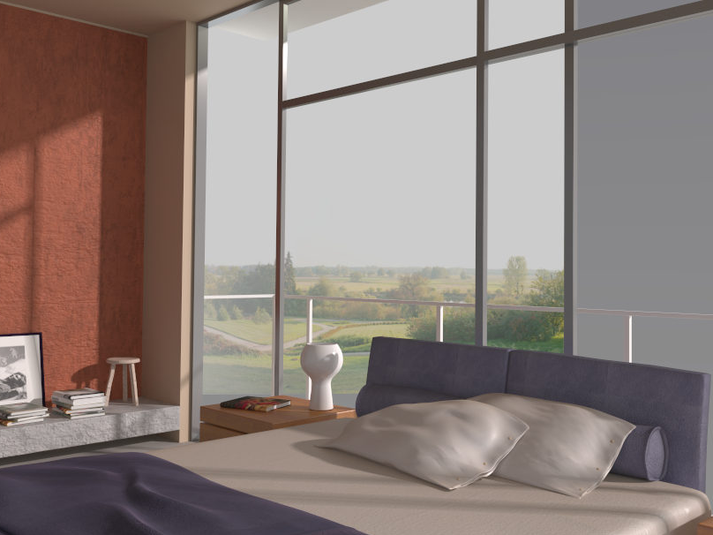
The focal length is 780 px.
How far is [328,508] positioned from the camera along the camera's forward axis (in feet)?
7.88

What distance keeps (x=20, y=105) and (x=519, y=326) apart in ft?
63.4

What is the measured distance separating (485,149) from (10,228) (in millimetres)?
3505

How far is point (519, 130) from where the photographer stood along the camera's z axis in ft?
76.5

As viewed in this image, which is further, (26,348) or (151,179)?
(151,179)

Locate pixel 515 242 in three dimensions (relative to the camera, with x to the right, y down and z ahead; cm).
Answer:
(477, -75, 2330)

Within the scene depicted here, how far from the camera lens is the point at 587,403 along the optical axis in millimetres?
3059

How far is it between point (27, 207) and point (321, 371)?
2.89 meters

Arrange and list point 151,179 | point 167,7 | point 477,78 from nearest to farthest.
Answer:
point 477,78 < point 167,7 < point 151,179

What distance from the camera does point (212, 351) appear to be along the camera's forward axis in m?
22.6

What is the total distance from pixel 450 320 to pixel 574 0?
19.8 m

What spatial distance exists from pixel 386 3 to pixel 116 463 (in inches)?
866

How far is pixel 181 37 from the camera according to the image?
19.4 ft

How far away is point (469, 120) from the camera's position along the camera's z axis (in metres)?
23.2

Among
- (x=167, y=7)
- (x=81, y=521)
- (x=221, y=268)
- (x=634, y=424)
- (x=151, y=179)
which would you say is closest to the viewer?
(x=81, y=521)

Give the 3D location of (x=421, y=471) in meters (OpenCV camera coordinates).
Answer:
(0.23, 0.71, 2.72)

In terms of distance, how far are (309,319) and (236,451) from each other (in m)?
3.03

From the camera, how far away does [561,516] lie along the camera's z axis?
7.63ft

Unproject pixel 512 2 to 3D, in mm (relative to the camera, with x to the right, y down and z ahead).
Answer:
(4699, -7997, 23300)

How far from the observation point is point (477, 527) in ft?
7.33

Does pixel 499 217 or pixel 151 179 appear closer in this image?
pixel 151 179

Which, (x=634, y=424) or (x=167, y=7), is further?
(x=167, y=7)

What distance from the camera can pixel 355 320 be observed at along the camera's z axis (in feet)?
75.3
